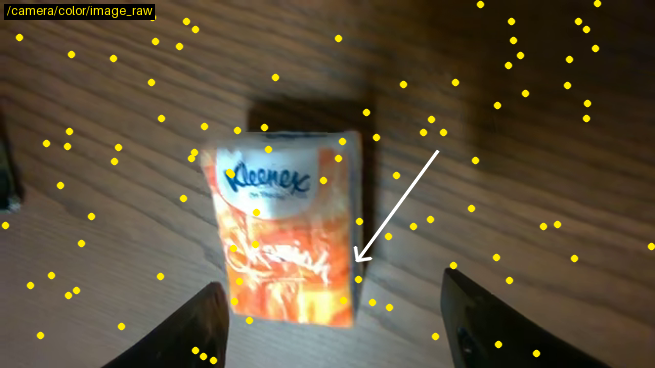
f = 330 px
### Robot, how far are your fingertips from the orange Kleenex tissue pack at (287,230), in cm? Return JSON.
{"result_cm": 2.7}

